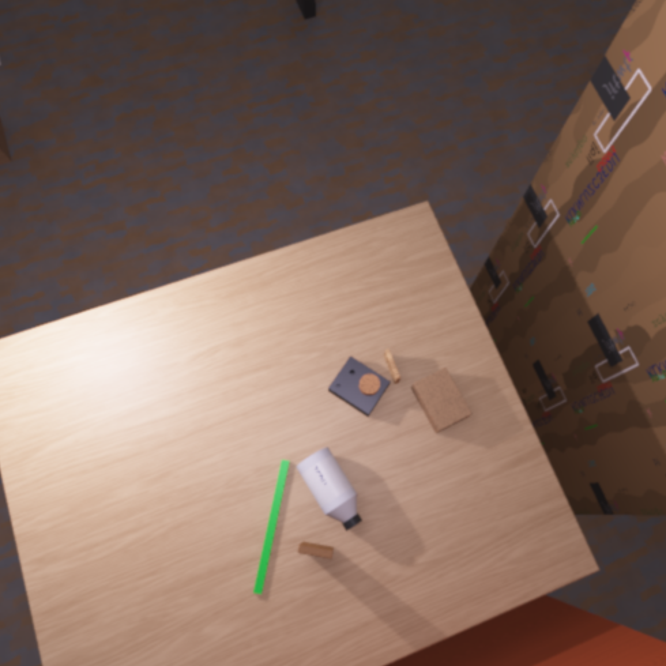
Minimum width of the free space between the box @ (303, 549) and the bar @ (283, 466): 5 cm
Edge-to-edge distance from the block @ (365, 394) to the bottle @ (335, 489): 8 cm
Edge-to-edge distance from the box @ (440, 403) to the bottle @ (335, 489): 16 cm
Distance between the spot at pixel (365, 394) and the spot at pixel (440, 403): 12 cm
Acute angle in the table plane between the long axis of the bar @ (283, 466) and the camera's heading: 13°
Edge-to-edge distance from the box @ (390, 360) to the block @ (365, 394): 1 cm
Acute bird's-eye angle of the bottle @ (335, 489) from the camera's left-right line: 58°
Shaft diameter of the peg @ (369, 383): 3 cm
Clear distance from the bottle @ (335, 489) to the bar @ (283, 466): 2 cm
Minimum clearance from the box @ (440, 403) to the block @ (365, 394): 4 cm
